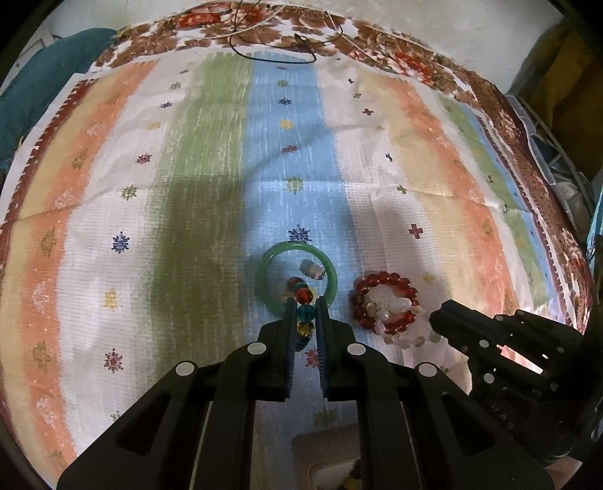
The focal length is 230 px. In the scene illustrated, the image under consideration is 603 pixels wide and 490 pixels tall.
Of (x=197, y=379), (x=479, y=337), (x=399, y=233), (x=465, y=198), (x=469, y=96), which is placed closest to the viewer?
(x=197, y=379)

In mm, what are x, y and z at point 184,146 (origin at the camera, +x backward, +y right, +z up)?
(-238, -150, 127)

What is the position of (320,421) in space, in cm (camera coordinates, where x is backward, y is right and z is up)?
(-16.3, 1.4, -15.2)

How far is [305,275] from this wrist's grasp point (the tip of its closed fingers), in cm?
8.4

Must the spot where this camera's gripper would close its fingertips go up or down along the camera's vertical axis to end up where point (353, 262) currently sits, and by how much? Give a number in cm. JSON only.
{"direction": "up", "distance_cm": 2.2}

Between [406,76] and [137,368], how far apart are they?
2.679 ft

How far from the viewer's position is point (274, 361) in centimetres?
7.4

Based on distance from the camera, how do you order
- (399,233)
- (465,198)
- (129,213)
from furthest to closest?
(465,198) > (399,233) > (129,213)

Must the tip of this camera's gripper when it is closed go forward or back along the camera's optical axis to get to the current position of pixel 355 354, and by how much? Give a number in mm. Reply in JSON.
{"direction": "back", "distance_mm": 57}

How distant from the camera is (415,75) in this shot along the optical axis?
19.75 inches

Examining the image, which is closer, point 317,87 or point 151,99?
point 151,99

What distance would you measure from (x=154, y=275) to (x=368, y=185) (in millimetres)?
255

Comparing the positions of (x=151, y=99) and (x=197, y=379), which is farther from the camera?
(x=151, y=99)

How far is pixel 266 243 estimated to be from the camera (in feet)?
0.715

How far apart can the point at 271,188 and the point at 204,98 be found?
0.209 m

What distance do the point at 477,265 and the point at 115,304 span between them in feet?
1.459

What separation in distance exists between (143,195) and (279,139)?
0.179m

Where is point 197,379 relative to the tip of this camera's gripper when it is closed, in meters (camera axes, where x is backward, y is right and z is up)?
(0.070, -0.035, -0.008)

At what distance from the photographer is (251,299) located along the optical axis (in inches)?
7.63

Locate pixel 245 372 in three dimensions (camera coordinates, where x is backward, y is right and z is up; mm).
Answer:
(-65, -19, -39)

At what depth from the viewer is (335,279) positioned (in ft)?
0.717

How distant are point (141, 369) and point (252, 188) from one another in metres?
0.209

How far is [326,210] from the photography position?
9.65 inches

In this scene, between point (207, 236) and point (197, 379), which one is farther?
point (207, 236)

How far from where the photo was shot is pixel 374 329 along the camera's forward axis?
0.678ft

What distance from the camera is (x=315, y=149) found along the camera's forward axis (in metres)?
0.274

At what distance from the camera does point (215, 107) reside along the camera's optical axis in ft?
0.896
